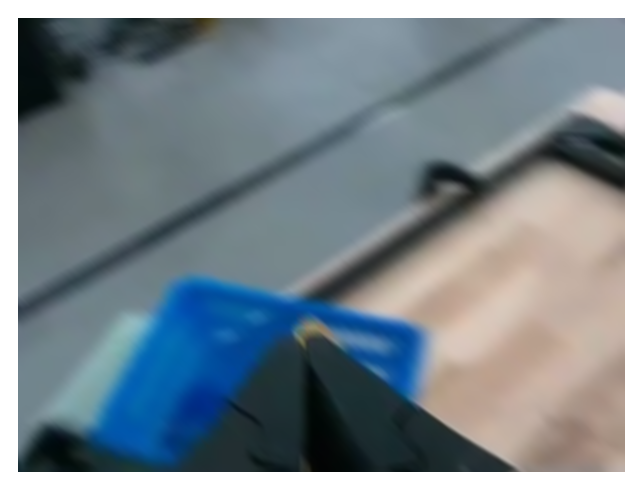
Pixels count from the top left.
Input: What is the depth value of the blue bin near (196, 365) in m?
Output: 0.347
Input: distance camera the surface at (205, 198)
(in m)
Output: 2.017
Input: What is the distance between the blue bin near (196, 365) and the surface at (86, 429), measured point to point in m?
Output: 0.082
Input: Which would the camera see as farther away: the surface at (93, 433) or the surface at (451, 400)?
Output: surface at (451, 400)
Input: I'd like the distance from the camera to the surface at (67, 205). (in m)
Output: 2.022
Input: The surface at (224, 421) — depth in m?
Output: 0.067
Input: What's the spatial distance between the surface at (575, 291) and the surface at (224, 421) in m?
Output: 0.598
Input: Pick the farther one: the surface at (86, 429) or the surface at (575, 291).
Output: surface at (575, 291)
